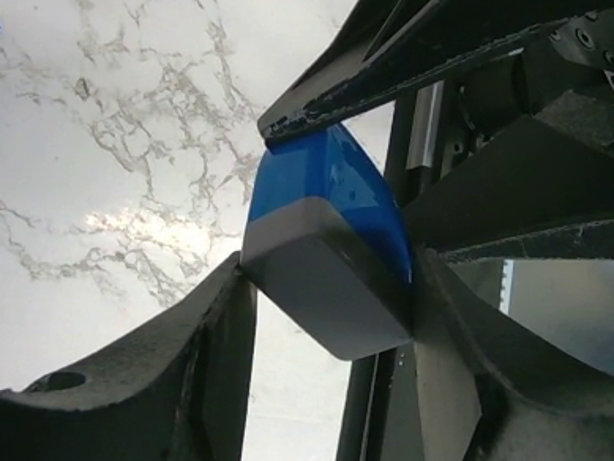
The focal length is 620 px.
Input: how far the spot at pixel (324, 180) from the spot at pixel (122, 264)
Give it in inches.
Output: Approx. 9.8 in.
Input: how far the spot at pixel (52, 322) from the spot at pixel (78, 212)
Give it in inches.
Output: Approx. 2.3 in.
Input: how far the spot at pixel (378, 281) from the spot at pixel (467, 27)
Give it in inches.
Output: Approx. 2.3 in.
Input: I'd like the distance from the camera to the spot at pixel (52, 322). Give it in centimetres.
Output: Approx. 33.4 cm.
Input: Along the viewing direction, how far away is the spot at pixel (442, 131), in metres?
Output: Approx. 0.508 m.
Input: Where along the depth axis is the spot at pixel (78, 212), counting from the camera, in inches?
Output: Approx. 13.5 in.
